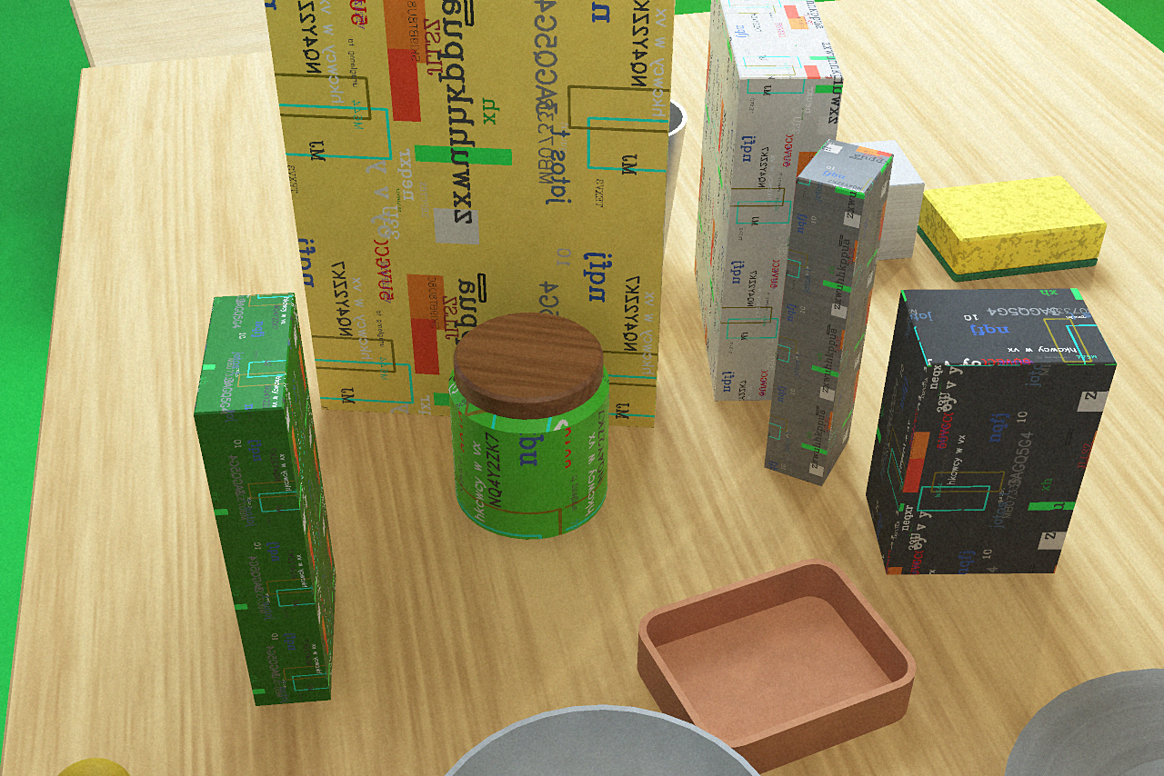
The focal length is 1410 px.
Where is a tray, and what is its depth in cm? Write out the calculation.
Position in the image: (777, 663)
Edges: (743, 580), (810, 754)
Apparent span = sqrt((810 - 743)^2 + (754 - 580)^2) = 186 px
Actual span ≈ 10.0 cm
Distance = focal length * actual span / apparent span = 1410 * 10.0 / 186 = 75.8 cm
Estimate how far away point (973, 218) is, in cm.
101.9
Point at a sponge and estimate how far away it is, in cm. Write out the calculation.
Position in the image: (1009, 228)
Edges: (921, 238), (1102, 219)
Apparent span = sqrt((1102 - 921)^2 + (238 - 219)^2) = 182 px
Actual span ≈ 12.8 cm
Distance = focal length * actual span / apparent span = 1410 * 12.8 / 182 = 99.2 cm
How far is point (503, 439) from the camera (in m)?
0.757
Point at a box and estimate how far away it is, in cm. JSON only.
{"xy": [268, 494], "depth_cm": 62.7}
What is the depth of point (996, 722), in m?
0.707
